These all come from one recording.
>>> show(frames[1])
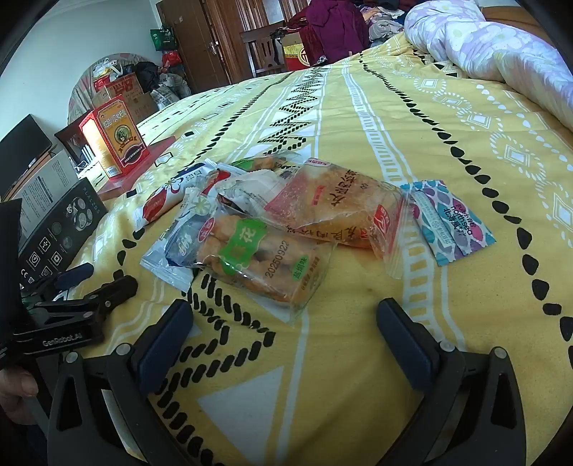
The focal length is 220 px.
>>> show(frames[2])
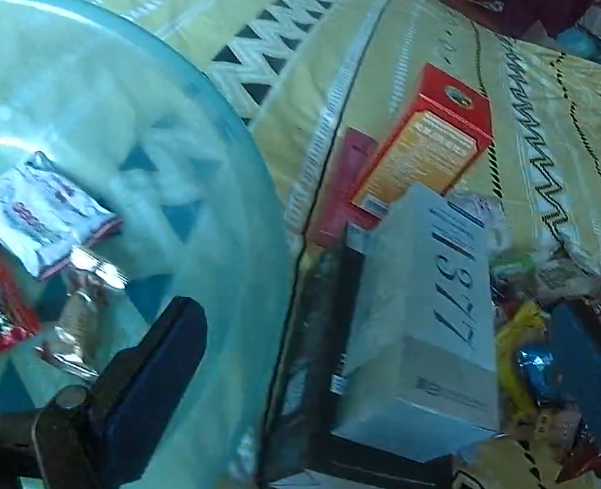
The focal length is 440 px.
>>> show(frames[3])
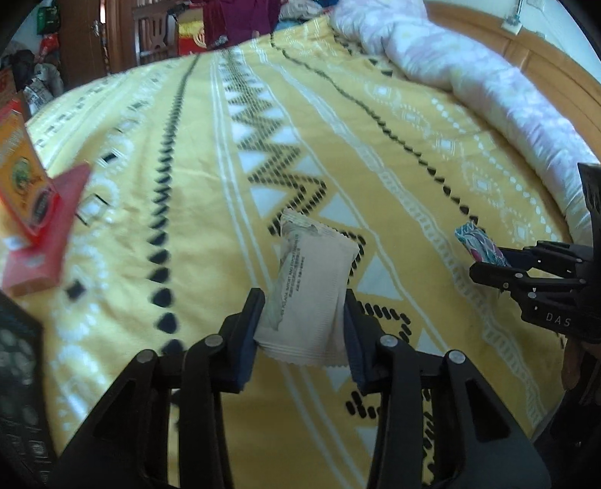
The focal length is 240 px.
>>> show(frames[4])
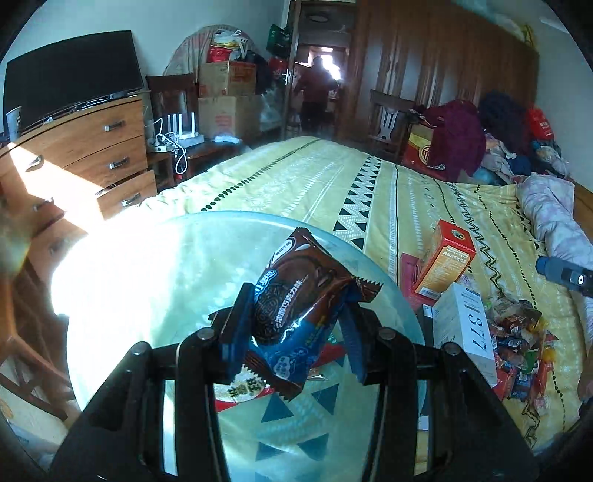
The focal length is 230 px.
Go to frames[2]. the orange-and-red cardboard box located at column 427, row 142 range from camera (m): 0.346
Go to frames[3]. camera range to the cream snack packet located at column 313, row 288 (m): 0.103
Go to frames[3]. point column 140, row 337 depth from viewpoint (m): 0.122
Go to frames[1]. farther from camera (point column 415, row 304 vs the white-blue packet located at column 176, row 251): white-blue packet located at column 176, row 251
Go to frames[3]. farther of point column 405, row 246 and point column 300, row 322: point column 405, row 246
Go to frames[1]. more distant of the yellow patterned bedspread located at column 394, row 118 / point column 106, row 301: yellow patterned bedspread located at column 394, row 118
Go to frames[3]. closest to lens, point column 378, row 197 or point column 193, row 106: point column 378, row 197
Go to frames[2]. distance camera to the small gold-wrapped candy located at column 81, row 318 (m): 0.237
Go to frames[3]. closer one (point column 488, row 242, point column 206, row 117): point column 488, row 242
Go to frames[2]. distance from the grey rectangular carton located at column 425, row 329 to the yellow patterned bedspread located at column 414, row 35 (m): 0.777
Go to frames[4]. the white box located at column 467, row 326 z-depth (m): 0.199
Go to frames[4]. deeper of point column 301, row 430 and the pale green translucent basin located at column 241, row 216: pale green translucent basin located at column 241, row 216
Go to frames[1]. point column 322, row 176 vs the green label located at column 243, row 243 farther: point column 322, row 176
